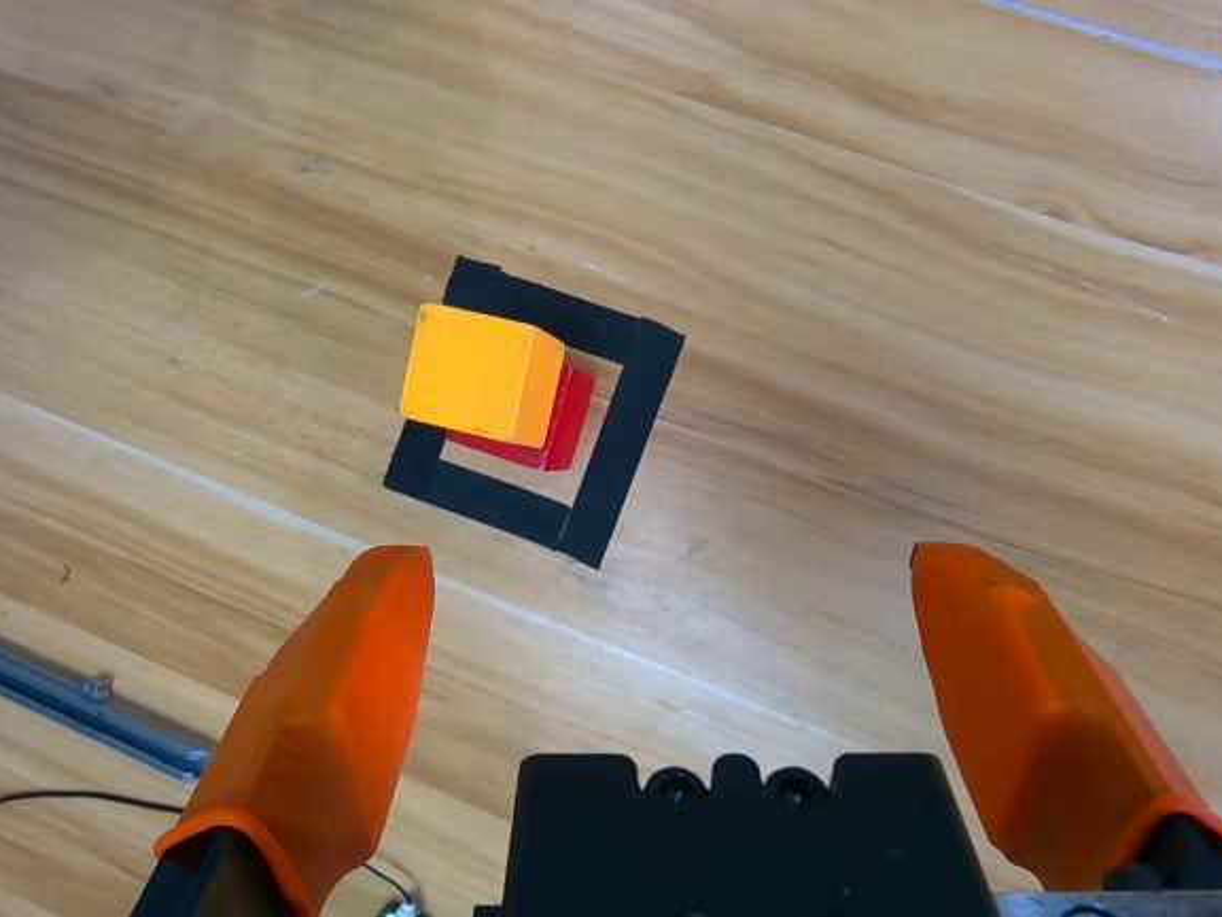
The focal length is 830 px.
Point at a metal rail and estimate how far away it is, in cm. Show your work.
Location: (68, 703)
Edge pixels: (70, 724), (92, 676)
Span in pixels = sqrt((92 - 70)^2 + (724 - 676)^2) = 53 px
Actual span ≈ 2.3 cm
Depth = focal length * actual span / span in pixels = 830 * 2.3 / 53 = 36.0 cm
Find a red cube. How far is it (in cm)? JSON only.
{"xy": [571, 421], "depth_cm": 32.4}
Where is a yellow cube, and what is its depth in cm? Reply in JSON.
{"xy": [476, 372], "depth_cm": 26.8}
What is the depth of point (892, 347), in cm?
32.4
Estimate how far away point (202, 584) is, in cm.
37.9
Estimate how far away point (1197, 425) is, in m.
0.309
